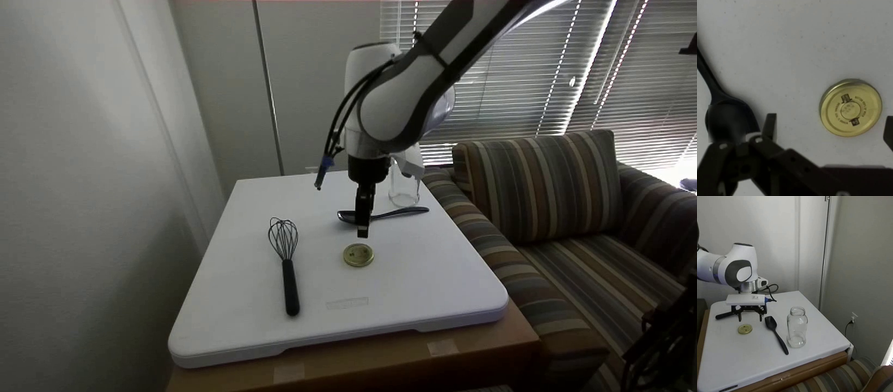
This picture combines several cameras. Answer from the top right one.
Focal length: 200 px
- From this photo, how wide is the lid near (850, 108)? No need to be exact.
- 7 cm
- Please tell me the depth of the lid near (850, 108) as seen from the camera. No need to be exact.
- 22 cm
